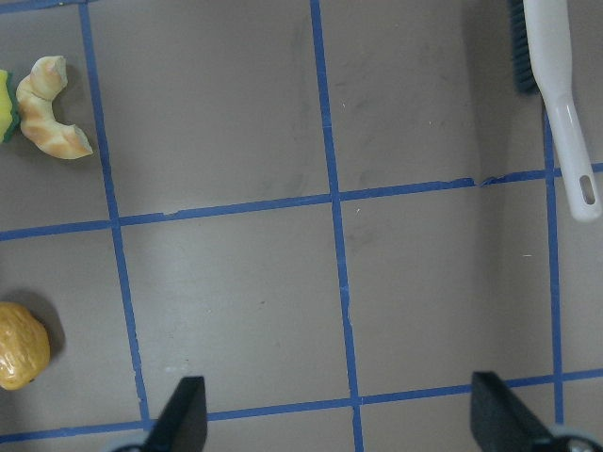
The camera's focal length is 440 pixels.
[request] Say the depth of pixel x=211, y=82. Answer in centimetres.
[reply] 46.6 centimetres
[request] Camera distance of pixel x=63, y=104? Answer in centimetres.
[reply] 47.1 centimetres
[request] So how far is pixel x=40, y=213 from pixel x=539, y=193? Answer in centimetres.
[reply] 55.3 centimetres
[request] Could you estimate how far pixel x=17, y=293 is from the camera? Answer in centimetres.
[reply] 49.3 centimetres
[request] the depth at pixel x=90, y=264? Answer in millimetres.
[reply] 489 millimetres
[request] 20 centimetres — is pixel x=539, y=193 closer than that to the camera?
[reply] no
